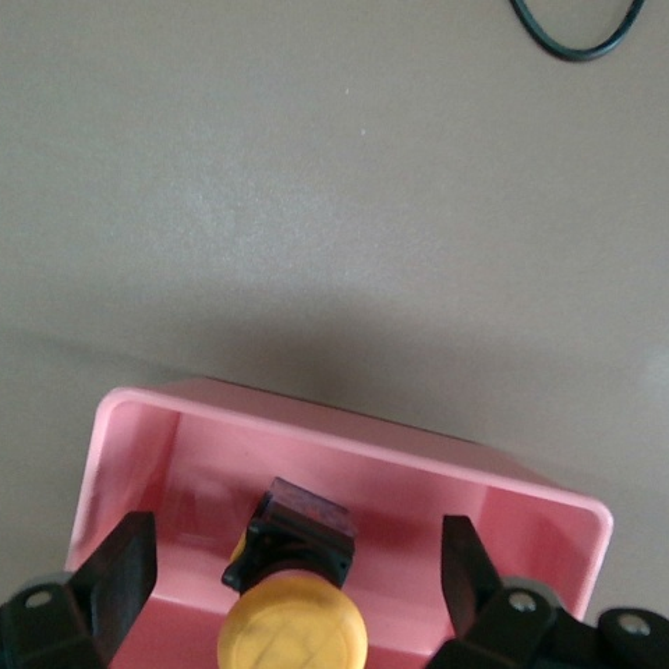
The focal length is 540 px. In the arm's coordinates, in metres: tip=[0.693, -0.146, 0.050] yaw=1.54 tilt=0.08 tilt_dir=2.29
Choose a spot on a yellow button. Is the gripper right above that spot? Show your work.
Yellow button: pixel (291, 629)
Where the gripper would land: (303, 520)
Error right in the image ≈ -0.004 m
Error up in the image ≈ -0.012 m
Image right, in the arm's axes = (cos(yaw), sin(yaw)) = (cos(1.54), sin(1.54)) = (0.031, 1.000)
Image up, in the arm's axes = (-sin(yaw), cos(yaw)) = (-1.000, 0.031)
Move = error right × image right + error up × image up = -0.004 × (0.031, 1.000) + (-0.012) × (-1.000, 0.031) = (0.012, -0.004) m
Goal = tip + move = (0.693, -0.146) + (0.012, -0.004) = (0.705, -0.150) m
Length of the move = √(0.012² + (-0.004)²) = 0.013 m
Lined up (within 0.02 m)? 0.013 < 0.02, so yes
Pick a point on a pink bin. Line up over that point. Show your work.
Pink bin: pixel (364, 452)
Where the gripper would land: (303, 520)
Error right in the image ≈ 0.017 m
Error up in the image ≈ 0.028 m
Image right, in the arm's axes = (cos(yaw), sin(yaw)) = (cos(1.54), sin(1.54)) = (0.031, 1.000)
Image up, in the arm's axes = (-sin(yaw), cos(yaw)) = (-1.000, 0.031)
Move = error right × image right + error up × image up = 0.017 × (0.031, 1.000) + 0.028 × (-1.000, 0.031) = (-0.027, 0.018) m
Goal = tip + move = (0.693, -0.146) + (-0.027, 0.018) = (0.666, -0.128) m
Length of the move = √((-0.027)² + 0.018²) = 0.032 m
Lined up before moving (within 0.02 m)? 0.032 ≥ 0.02, so no
